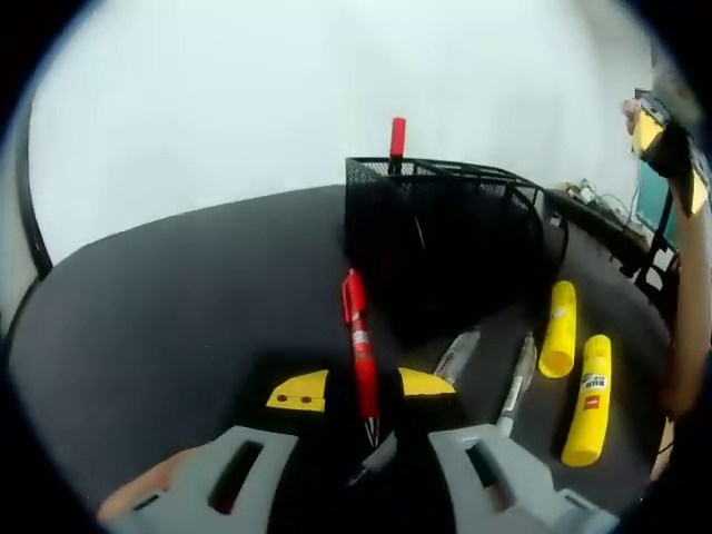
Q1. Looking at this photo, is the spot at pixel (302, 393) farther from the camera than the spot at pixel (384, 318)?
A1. No.

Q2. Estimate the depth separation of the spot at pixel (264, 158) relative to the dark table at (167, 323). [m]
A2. 0.242 m farther.

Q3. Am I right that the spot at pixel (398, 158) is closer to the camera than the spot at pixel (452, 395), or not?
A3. No.

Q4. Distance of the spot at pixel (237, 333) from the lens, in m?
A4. I'd estimate 0.154 m.

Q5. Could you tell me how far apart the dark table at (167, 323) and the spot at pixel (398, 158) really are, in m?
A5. 0.228 m or so.

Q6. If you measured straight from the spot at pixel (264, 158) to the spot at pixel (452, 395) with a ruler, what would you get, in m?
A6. Looks like 0.464 m.

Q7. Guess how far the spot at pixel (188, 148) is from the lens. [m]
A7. Looks like 0.309 m.

